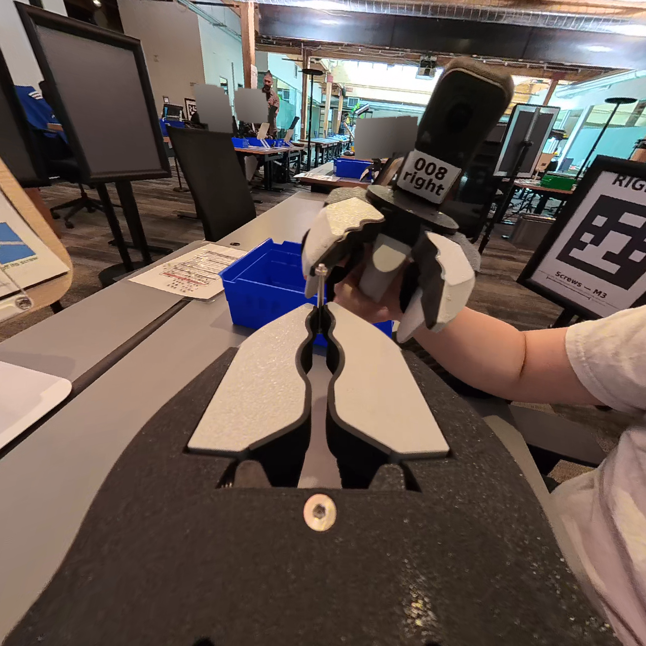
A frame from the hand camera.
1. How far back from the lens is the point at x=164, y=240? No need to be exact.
258 centimeters
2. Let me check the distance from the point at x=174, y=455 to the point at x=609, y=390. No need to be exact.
43 centimeters
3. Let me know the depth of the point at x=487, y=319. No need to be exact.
36 centimeters
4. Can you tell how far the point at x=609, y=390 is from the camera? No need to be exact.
30 centimeters
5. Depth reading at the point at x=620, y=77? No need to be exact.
477 centimeters
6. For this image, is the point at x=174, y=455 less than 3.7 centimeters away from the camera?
no
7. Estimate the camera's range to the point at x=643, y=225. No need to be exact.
53 centimeters
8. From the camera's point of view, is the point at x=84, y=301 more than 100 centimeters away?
no
